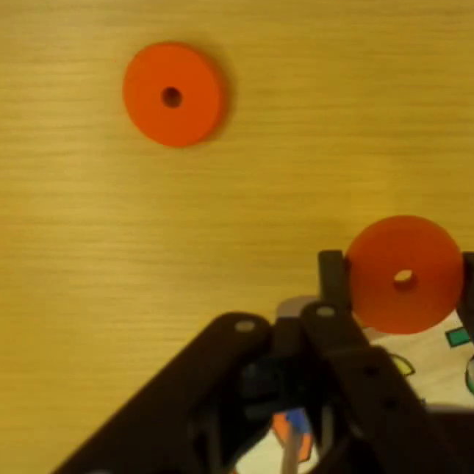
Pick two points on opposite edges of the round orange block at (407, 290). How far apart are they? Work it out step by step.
True span ≈ 3.6 cm
Endpoints: (399, 215), (413, 333)
Span in pixels = √((413 − 399)² + (333 − 215)²) = 119 px
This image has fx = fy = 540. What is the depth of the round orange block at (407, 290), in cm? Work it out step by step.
Depth = focal length × true span ÷ span in pixels = 540 × 3.6 ÷ 119 = 16.3 cm
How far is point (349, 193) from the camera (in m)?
0.21
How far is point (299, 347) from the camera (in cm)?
12.0
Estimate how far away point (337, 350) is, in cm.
10.4
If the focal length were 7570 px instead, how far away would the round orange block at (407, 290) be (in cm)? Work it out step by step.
Depth = focal length × true span ÷ span in pixels = 7570 × 3.6 ÷ 119 = 229.0 cm
